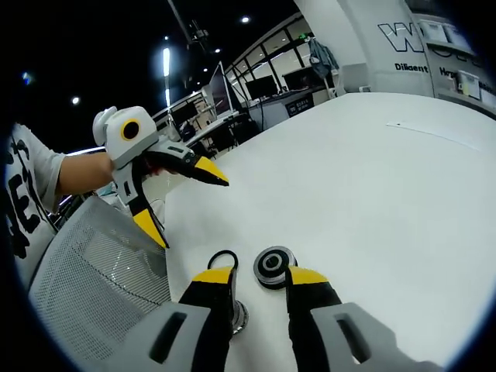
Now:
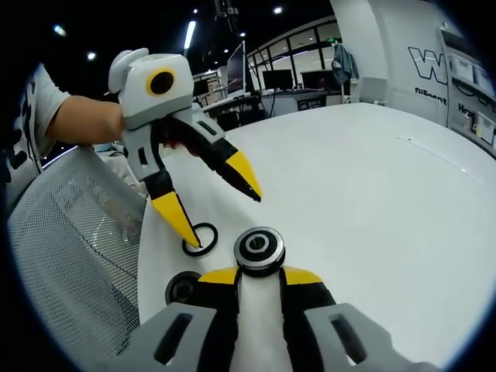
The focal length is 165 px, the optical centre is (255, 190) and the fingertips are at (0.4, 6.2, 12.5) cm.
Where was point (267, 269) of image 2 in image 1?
[283, 282]
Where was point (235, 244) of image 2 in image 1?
[253, 265]
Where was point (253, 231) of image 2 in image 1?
[268, 251]
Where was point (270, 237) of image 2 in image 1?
[282, 255]
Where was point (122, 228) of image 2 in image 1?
[148, 266]
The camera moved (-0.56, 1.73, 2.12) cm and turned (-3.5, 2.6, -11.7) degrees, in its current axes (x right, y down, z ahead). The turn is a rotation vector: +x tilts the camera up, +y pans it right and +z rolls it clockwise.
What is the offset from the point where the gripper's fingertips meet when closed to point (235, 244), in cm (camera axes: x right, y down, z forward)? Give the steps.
Same point in image 1: (253, 265)
Lens distortion: small
Corrected for the turn = (253, 265) rotated by (3.5, -2.6, 11.7) degrees = (232, 251)
Shift in y = 251 - 244 = 7 px, too small to triangulate
Estimated depth ≈ 13.5 cm
Right of the camera ≈ -1.7 cm
Down from the camera ≈ 4.6 cm
Offset = (right, down, depth) - fingertips = (-1.7, 4.6, 13.5) - (0.4, 6.2, 12.5) = (-2.1, -1.6, 1.0) cm
Between the fingers? maybe
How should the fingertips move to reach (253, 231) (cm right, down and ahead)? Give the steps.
Same point in image 1: (268, 251)
Lens distortion: small
Corrected for the turn = (268, 251) rotated by (3.5, -2.6, 11.7) degrees = (249, 240)
Shift in y = 240 - 231 = 9 px, too small to triangulate
Estimated depth ≈ 14.2 cm
Right of the camera = (x - centre x) · depth / focal length = (253 - 255) · 14.2 / 165 = -0.2 cm
Down from the camera = (y - centre y) · depth / focal length = (231 - 190) · 14.2 / 165 = 3.5 cm
Offset = (right, down, depth) - fingertips = (-0.2, 3.5, 14.2) - (0.4, 6.2, 12.5) = (-0.6, -2.7, 1.7) cm
Between the fingers? no
